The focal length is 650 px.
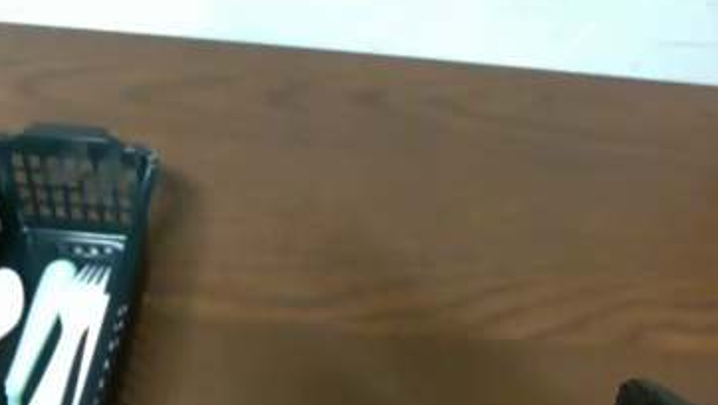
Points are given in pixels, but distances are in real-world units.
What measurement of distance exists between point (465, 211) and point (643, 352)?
0.17 m

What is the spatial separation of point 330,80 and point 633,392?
1.906 feet

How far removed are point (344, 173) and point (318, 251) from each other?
0.299 feet

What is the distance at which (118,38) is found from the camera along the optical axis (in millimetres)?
648

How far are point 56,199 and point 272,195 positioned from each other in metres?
0.17

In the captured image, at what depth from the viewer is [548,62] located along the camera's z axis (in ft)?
2.34

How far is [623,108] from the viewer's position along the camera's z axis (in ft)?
2.26

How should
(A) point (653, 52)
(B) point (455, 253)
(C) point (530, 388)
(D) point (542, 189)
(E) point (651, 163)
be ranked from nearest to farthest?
(C) point (530, 388) < (B) point (455, 253) < (D) point (542, 189) < (E) point (651, 163) < (A) point (653, 52)

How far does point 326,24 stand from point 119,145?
314 mm

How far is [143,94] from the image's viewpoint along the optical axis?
0.59 meters

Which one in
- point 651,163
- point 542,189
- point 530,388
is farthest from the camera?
point 651,163

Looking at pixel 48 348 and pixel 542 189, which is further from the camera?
pixel 542 189

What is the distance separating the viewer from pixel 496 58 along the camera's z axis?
70.6cm

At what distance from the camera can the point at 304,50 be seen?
681mm

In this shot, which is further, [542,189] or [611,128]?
[611,128]

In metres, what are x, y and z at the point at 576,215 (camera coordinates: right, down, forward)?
(0.184, 0.010, 0.568)

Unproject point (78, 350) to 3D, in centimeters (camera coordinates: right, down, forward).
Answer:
(-17.8, 9.3, 39.5)

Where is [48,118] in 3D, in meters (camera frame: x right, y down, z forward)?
(-0.278, -0.076, 0.552)

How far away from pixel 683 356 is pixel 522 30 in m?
0.36

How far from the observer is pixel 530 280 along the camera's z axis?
0.51 m

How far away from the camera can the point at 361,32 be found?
67.5 cm

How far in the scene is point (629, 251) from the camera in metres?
0.55

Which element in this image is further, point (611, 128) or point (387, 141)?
point (611, 128)
